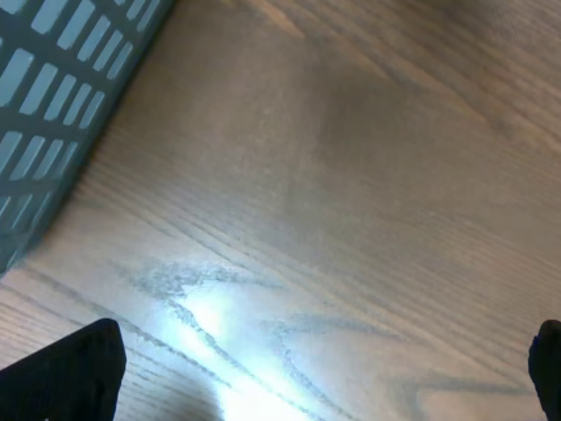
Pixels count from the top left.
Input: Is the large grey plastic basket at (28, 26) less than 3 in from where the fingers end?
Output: no
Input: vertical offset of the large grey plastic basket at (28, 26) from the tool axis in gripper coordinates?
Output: up by 2.2 in
